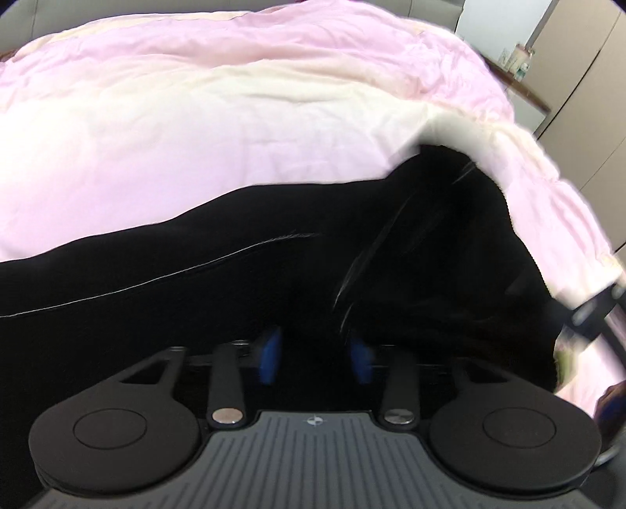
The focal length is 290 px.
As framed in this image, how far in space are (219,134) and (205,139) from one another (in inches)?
0.63

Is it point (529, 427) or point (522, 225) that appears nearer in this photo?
point (529, 427)

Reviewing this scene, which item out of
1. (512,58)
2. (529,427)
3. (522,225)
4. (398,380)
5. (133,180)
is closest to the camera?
(529,427)

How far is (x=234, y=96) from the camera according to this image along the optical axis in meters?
0.302

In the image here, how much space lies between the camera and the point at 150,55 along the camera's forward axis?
30.5 centimetres

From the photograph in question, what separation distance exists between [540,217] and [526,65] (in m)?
1.238

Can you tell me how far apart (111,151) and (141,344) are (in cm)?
19.8

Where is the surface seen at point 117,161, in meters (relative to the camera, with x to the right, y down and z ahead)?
(-0.178, -0.091, 0.211)

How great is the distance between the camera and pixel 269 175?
0.831ft

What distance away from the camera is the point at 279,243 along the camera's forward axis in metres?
0.186

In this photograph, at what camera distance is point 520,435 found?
0.046 metres

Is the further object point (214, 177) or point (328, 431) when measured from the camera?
point (214, 177)

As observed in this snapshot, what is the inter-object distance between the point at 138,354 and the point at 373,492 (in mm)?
135

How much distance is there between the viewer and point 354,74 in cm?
41.5

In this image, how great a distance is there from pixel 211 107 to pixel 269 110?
67 mm

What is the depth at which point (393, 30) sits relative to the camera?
552 millimetres

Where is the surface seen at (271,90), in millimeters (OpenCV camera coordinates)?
(-55, -217, 325)

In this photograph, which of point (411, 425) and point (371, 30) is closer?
point (411, 425)

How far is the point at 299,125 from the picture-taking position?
0.307m

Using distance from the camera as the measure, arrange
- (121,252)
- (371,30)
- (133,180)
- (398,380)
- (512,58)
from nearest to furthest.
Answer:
(398,380), (121,252), (133,180), (371,30), (512,58)

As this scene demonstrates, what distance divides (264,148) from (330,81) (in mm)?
216

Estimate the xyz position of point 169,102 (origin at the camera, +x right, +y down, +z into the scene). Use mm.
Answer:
(-164, -181, 268)

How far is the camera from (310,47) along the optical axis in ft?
1.298
